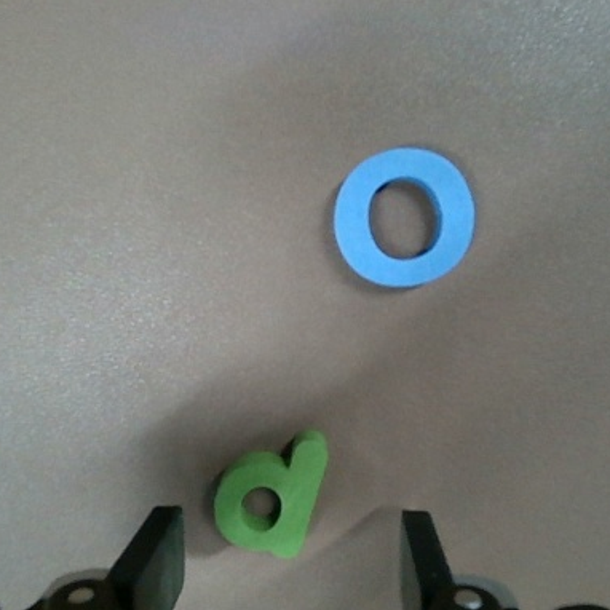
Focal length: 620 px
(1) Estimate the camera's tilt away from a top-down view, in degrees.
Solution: 7
